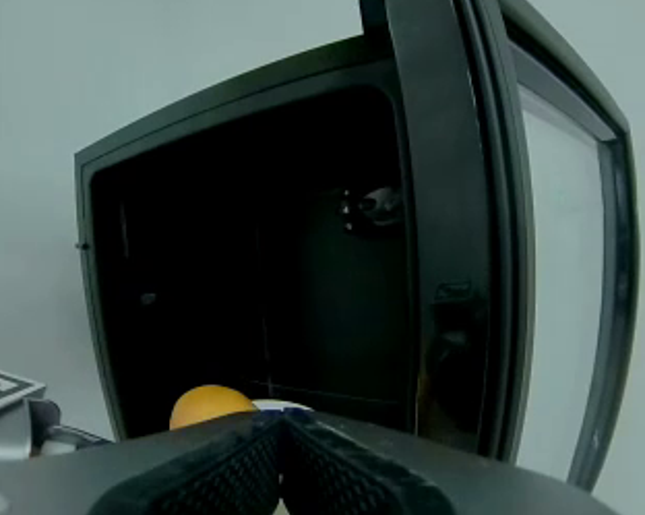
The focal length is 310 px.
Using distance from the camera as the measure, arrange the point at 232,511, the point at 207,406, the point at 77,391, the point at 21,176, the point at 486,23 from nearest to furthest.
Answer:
1. the point at 232,511
2. the point at 486,23
3. the point at 207,406
4. the point at 21,176
5. the point at 77,391

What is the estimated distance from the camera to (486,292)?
111mm

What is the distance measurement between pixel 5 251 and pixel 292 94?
58.9cm

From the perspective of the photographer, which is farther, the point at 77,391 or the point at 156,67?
the point at 156,67

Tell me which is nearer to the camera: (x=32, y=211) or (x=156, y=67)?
(x=32, y=211)

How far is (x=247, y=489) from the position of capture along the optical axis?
0.079m

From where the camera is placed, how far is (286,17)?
585mm

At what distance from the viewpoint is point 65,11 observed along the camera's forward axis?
44.3 centimetres

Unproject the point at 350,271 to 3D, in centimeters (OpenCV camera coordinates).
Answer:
(4.4, 2.3, 48.9)

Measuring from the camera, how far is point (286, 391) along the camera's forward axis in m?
0.549

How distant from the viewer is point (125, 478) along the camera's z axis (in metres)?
0.054

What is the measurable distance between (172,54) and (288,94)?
30.00 inches

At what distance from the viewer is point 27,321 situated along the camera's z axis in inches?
16.67

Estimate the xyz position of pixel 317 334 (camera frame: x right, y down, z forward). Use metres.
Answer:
(-0.008, 0.129, 0.519)

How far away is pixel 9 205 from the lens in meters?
0.399

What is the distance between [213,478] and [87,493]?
0.101 ft

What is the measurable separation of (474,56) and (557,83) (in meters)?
0.117

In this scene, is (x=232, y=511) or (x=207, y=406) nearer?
(x=232, y=511)

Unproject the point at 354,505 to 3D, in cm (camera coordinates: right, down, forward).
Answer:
(1.0, 6.6, 7.0)

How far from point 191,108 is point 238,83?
46 mm

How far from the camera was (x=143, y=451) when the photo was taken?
0.068m

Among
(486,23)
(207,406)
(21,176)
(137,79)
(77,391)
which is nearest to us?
(486,23)

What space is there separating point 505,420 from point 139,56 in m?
0.928
